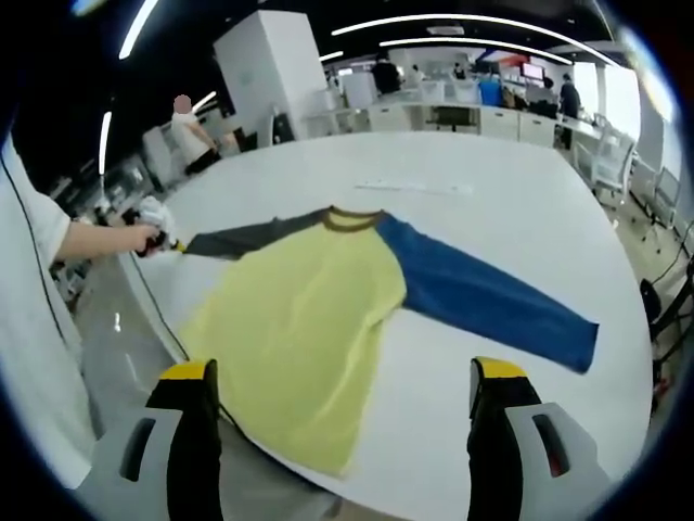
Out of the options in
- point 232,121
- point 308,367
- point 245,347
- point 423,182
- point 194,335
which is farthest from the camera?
point 232,121

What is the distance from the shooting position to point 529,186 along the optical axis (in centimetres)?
43.4

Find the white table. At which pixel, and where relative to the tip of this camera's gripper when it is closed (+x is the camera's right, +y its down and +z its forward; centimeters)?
[510,217], offset (32.7, -14.3, 24.2)

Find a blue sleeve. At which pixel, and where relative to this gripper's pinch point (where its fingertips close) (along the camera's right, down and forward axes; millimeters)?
(477, 299), offset (170, -4, 142)

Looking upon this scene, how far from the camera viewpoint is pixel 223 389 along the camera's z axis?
9.98 inches

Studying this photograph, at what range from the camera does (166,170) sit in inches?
165.84

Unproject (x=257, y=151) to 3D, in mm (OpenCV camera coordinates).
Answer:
(-601, -773, 1417)

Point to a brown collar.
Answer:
[352, 219]

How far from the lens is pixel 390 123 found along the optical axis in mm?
2089

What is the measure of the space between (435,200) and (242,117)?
3.50 meters

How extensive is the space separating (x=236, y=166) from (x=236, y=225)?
878 millimetres

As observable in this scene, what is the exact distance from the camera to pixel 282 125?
8.088 ft

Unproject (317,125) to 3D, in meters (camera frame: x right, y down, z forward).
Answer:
(-0.354, -1.877, 2.784)

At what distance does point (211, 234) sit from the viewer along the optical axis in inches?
23.62

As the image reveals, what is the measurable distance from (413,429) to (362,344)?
0.390 feet

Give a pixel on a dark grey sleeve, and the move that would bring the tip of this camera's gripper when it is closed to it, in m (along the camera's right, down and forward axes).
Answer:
[244,237], offset (-0.253, -0.114, 0.402)

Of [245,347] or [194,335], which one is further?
[194,335]

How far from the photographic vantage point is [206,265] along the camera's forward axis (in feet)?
1.60

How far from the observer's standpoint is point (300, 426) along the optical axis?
203 millimetres

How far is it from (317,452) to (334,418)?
0.04 metres

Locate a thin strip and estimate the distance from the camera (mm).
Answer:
(412, 187), 524 mm
